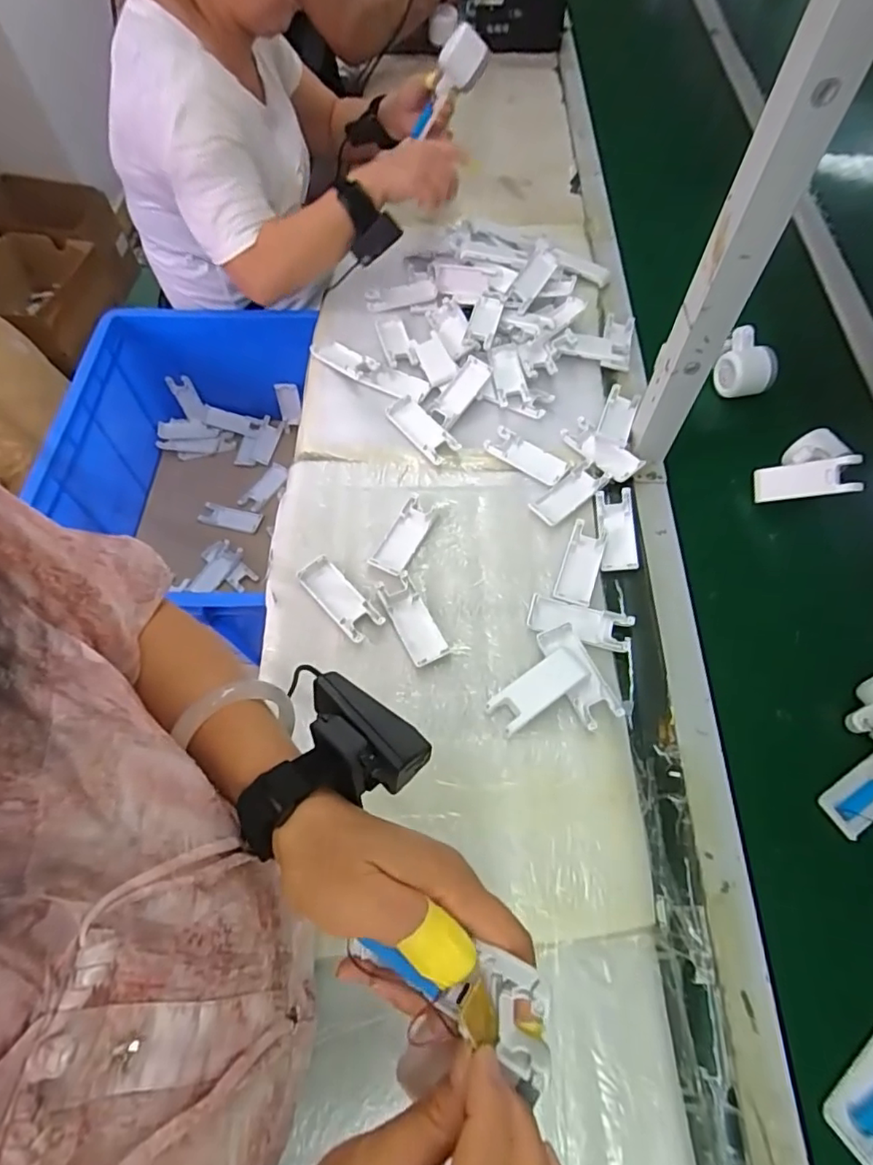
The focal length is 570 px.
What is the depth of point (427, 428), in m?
0.701
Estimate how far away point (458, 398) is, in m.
0.718
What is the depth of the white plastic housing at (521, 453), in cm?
69.3
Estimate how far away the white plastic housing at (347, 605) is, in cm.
59.7
